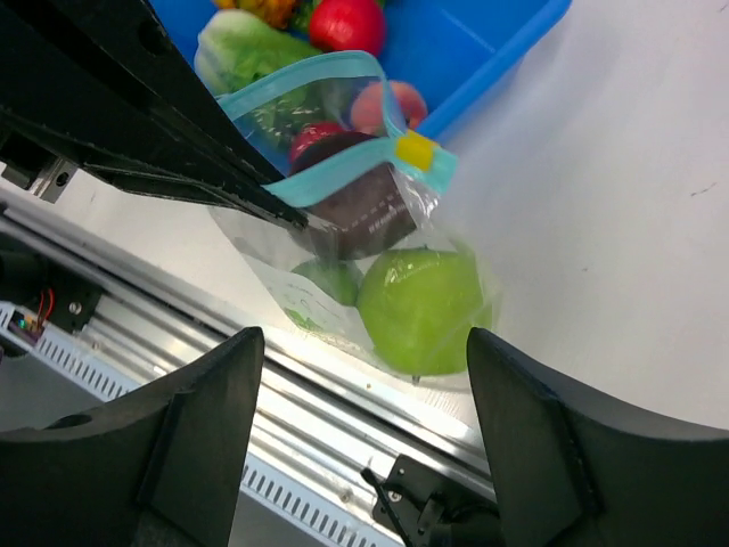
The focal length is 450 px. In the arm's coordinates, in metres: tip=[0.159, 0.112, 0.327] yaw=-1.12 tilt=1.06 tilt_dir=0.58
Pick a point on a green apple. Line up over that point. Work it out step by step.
Green apple: at (422, 302)
Where the gripper would land: (398, 342)
Offset right in the image ≈ 0.012 m
Offset up in the image ≈ 0.018 m
Image right, in the arm's axes = (cos(yaw), sin(yaw)) = (cos(-1.12), sin(-1.12)) = (0.436, -0.900)
Image up, in the arm's axes = (-sin(yaw), cos(yaw)) = (0.900, 0.436)
Move = offset right * image right + offset up * image up = 0.012 * (0.436, -0.900) + 0.018 * (0.900, 0.436) = (0.021, -0.003) m
Target = tip + move = (0.159, 0.112) + (0.021, -0.003) = (0.180, 0.109) m
Length of the move = sqrt(0.021^2 + (-0.003)^2) = 0.021 m
Lined up already (within 0.02 m)? 0.021 >= 0.02, so no
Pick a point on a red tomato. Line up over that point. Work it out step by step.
Red tomato: at (343, 25)
Where the gripper would land: (398, 342)
Offset right in the image ≈ -0.077 m
Offset up in the image ≈ 0.318 m
Image right, in the arm's axes = (cos(yaw), sin(yaw)) = (cos(-1.12), sin(-1.12)) = (0.436, -0.900)
Image up, in the arm's axes = (-sin(yaw), cos(yaw)) = (0.900, 0.436)
Move = offset right * image right + offset up * image up = -0.077 * (0.436, -0.900) + 0.318 * (0.900, 0.436) = (0.253, 0.208) m
Target = tip + move = (0.159, 0.112) + (0.253, 0.208) = (0.412, 0.320) m
Length of the move = sqrt(0.253^2 + 0.208^2) = 0.328 m
Lined up already (within 0.02 m)? 0.328 >= 0.02, so no
